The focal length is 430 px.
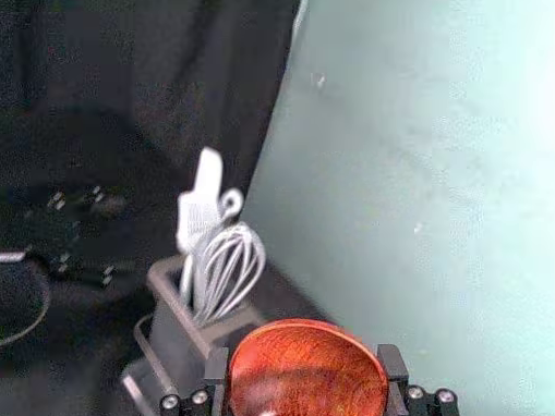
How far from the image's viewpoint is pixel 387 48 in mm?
765

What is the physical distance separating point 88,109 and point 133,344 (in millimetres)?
519

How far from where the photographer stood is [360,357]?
0.489ft

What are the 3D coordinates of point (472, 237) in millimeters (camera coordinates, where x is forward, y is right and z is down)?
(751, 341, 52)

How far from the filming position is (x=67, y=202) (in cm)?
44.0

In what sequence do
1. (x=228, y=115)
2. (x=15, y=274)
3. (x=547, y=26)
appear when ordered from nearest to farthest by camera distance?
1. (x=15, y=274)
2. (x=547, y=26)
3. (x=228, y=115)

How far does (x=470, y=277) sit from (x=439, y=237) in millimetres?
87

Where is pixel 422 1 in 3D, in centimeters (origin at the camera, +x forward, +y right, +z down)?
(70.4, 24.0, -34.2)

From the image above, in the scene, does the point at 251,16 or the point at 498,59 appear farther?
the point at 251,16

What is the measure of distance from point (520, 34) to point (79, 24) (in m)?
0.698

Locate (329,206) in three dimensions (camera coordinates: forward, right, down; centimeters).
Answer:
(95.0, 11.5, -0.4)

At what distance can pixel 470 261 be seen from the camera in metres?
0.766

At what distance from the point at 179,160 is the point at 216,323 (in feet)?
2.436

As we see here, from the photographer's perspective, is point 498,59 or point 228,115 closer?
point 498,59

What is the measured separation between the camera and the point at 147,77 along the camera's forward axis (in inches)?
33.31

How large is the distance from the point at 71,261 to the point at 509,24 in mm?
668

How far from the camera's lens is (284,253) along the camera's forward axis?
1088mm

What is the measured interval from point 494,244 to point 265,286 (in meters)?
0.397

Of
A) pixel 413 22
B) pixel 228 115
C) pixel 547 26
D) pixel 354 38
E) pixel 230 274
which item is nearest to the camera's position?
pixel 230 274

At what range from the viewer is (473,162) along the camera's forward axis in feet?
2.352

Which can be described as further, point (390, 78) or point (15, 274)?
point (390, 78)

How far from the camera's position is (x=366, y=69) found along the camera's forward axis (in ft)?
2.638

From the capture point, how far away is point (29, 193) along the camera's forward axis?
631 millimetres
